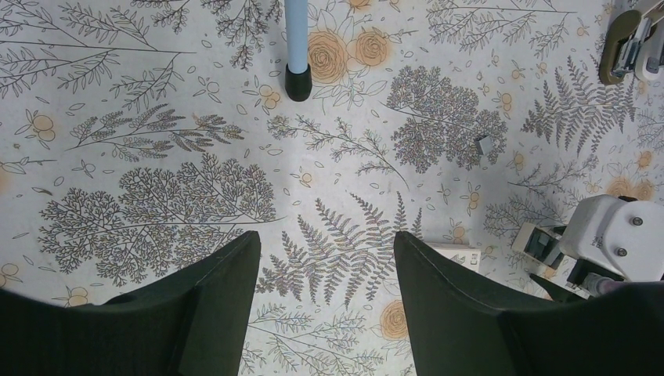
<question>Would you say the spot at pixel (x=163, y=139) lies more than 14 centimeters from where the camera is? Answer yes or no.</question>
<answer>Yes</answer>
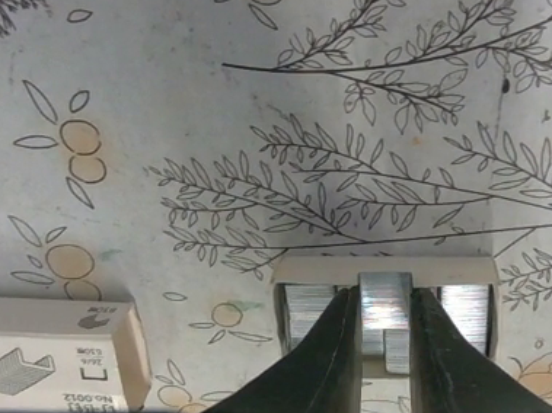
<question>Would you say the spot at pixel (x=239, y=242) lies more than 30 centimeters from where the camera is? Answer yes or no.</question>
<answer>No</answer>
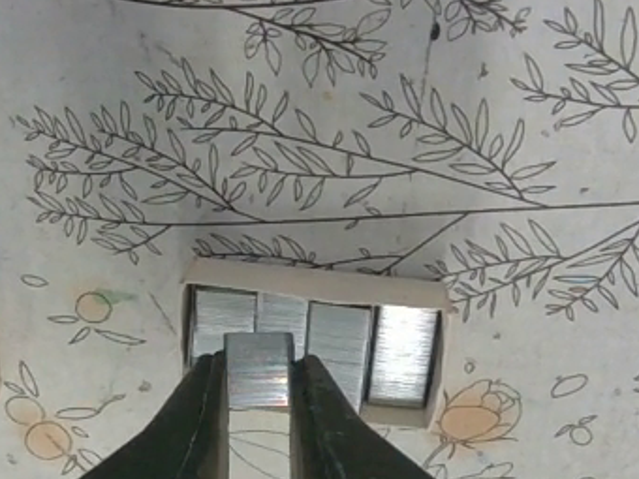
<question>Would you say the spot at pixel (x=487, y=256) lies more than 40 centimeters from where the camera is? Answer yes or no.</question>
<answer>No</answer>
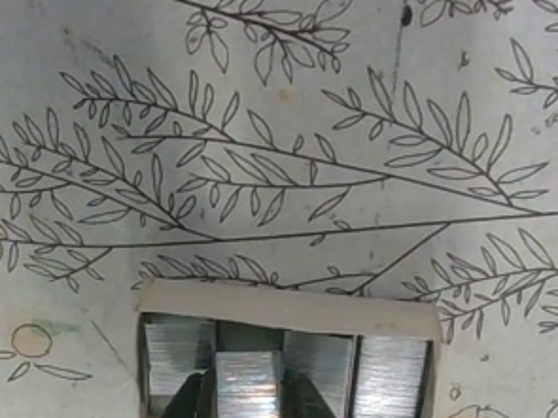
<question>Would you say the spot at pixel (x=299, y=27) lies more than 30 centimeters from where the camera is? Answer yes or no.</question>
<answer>No</answer>
